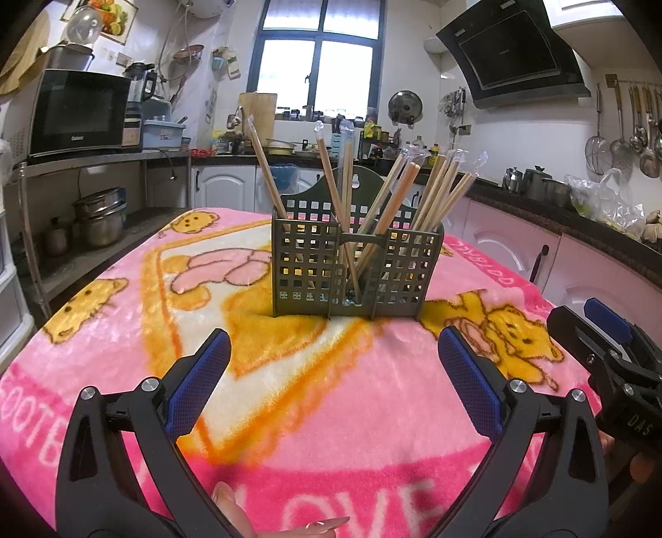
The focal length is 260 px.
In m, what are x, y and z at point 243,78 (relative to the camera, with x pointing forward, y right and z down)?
(1.623, -0.728, -1.547)

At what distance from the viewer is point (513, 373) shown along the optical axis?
0.647 ft

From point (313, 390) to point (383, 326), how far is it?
118mm

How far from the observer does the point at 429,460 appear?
0.123 m

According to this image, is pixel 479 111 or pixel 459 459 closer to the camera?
pixel 459 459

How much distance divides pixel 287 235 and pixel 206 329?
0.127m

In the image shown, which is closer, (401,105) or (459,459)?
(459,459)

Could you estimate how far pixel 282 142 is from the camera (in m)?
1.688

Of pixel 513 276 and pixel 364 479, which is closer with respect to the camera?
pixel 364 479

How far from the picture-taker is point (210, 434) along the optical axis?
128mm

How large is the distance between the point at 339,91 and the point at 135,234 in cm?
189.3

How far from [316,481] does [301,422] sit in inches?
1.87

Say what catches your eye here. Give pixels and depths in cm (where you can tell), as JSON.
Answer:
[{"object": "pink cartoon blanket", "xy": [289, 393], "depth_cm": 17.6}, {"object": "dark green slotted utensil holder", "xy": [351, 268], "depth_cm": 26.8}, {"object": "microwave", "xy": [79, 111]}]

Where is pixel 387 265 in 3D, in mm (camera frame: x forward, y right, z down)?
(265, 60, 2)

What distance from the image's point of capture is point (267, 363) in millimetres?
203

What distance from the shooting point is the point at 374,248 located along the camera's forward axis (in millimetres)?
255

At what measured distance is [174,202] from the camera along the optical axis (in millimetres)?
1394

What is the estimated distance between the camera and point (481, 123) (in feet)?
4.267
